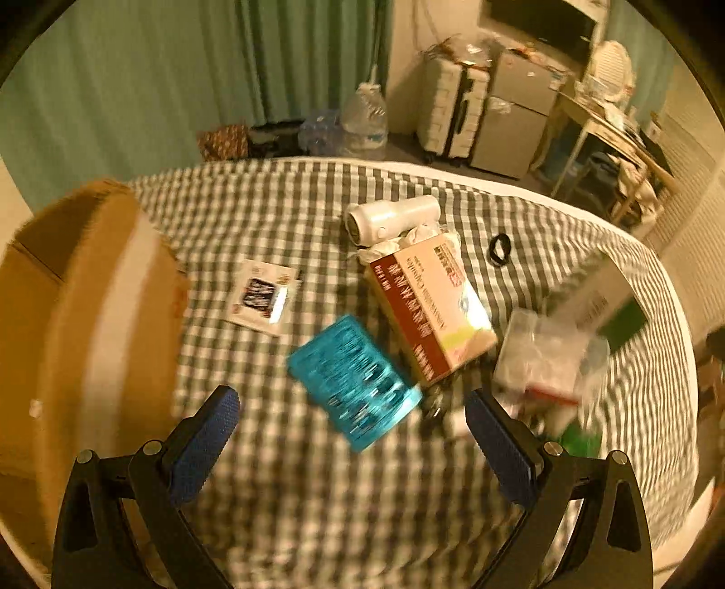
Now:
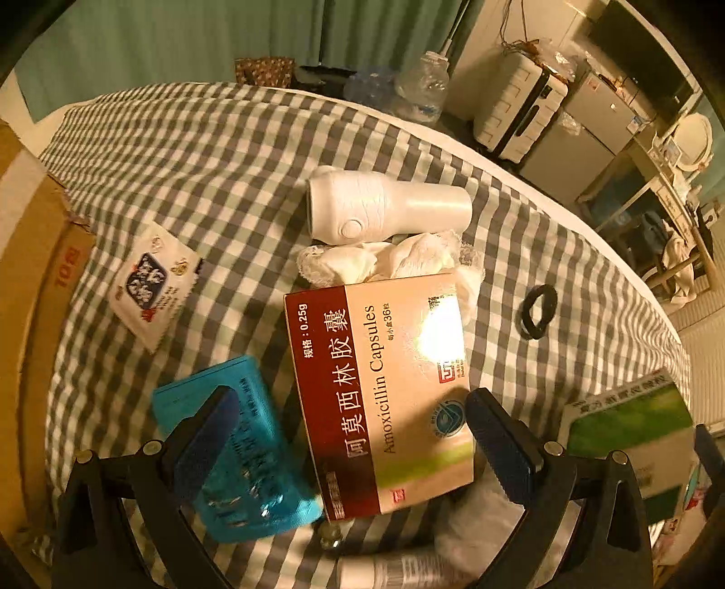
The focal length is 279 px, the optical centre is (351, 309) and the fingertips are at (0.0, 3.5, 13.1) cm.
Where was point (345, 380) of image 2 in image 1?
[408, 295]
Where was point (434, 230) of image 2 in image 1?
[423, 222]
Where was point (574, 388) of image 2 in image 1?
[543, 287]
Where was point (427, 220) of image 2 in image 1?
[417, 218]
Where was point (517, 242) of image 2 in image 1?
[472, 215]
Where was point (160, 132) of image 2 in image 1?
[214, 203]
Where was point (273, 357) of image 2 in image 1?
[362, 311]
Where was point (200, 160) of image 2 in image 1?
[260, 217]
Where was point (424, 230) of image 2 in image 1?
[417, 223]
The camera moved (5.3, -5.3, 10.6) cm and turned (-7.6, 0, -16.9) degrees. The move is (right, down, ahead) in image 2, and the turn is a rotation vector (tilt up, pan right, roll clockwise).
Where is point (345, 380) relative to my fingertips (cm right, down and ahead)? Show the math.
Same point in image 1: (408, 295)
Lens distortion: small
Corrected for the turn = (408, 295) rotated by (7.6, 0, 16.9) degrees = (416, 276)
Parallax in y = 276 - 380 = -104 px
Pixels from centre = 276 - 309 = -33 px
Depth = (focal length * move down - pixels from centre * move ahead) / parallax = (279 * (-5.3) - (-33) * 10.6) / (-104) = (-1478.7 - (-349.8)) / (-104) = -1128.9 / (-104) = 10.9 cm
Right of the camera = (x - centre x) * depth / focal length = (345 - 351) * 10.9 / 279 = -0.2 cm
Down from the camera = (y - centre y) * depth / focal length = (380 - 309) * 10.9 / 279 = 2.8 cm
Offset = (right, down, depth) - fingertips = (-0.2, 2.8, 10.9) - (0.0, 3.5, 13.1) = (-0.2, -0.7, -2.2) cm
Would closing now pinch that exact spot? maybe
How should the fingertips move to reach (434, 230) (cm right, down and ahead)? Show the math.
Same point in image 1: (423, 222)
Lens distortion: too large to triangulate
Depth ≈ 15.0 cm
Right of the camera ≈ 4.7 cm
Down from the camera ≈ -4.5 cm
Offset = (right, down, depth) - fingertips = (4.7, -4.5, 15.0) - (0.0, 3.5, 13.1) = (4.7, -8.0, 1.9) cm
Would closing now pinch that exact spot? no
